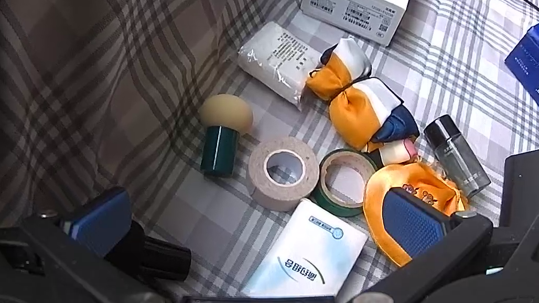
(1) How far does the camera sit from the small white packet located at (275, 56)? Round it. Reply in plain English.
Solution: Along the camera's viewing axis, the small white packet located at (275, 56) is 30 cm out.
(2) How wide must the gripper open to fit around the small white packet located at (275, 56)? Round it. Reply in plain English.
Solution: Edge to edge, the small white packet located at (275, 56) spans 5 cm.
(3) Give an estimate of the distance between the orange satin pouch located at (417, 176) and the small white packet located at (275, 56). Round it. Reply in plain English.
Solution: The vector from the orange satin pouch located at (417, 176) to the small white packet located at (275, 56) has a length of 14 cm.
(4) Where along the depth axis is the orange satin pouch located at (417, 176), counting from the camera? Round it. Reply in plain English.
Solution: From the viewpoint of this photo, the orange satin pouch located at (417, 176) is 25 cm away.
